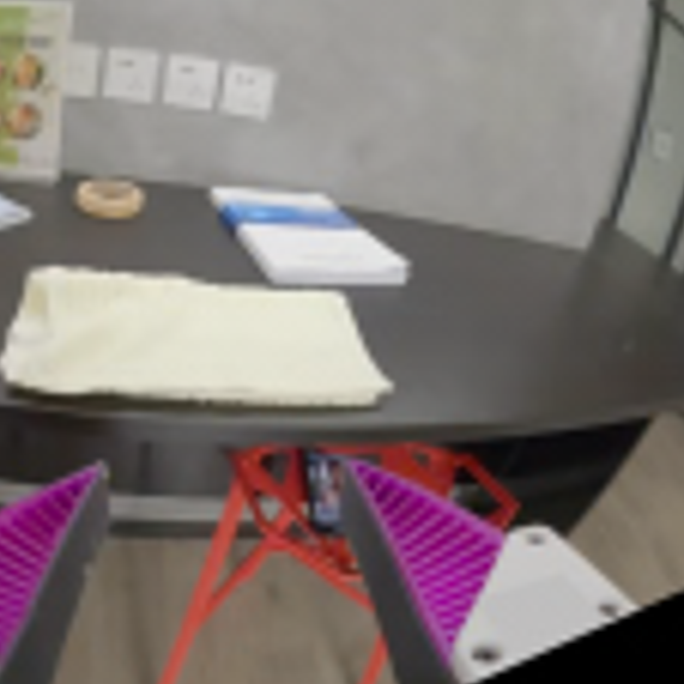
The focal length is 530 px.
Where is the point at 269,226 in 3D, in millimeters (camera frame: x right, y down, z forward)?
(-104, -168, 761)

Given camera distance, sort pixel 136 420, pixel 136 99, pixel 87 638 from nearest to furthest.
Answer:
pixel 136 420 < pixel 136 99 < pixel 87 638

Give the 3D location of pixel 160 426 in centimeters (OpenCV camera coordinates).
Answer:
(-14.5, 7.2, 41.4)

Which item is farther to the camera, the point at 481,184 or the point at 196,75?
the point at 481,184

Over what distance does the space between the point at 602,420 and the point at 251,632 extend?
40.00 inches

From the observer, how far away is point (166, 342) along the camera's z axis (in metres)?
0.469

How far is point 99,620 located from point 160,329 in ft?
3.399

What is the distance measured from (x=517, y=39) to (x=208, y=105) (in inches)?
26.13

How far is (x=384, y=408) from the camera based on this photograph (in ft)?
1.668

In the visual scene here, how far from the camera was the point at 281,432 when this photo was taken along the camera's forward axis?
18.02 inches

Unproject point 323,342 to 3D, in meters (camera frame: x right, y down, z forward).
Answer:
(-0.018, 0.000, 0.545)

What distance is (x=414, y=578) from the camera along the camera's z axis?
10.9 centimetres

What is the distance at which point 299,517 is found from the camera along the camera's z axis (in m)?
0.741

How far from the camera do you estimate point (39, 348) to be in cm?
40.3

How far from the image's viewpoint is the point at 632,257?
1.414 meters

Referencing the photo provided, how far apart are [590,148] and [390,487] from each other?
4.159 feet

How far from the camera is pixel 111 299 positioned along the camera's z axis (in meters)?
0.489

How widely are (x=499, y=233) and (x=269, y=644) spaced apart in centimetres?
113.5

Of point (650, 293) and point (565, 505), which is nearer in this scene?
point (650, 293)

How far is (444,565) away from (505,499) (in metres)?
0.735

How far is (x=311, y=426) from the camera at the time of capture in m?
0.464

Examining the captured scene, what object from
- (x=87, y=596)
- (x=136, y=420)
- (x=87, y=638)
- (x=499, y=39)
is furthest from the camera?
(x=87, y=596)

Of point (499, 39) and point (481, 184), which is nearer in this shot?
point (499, 39)
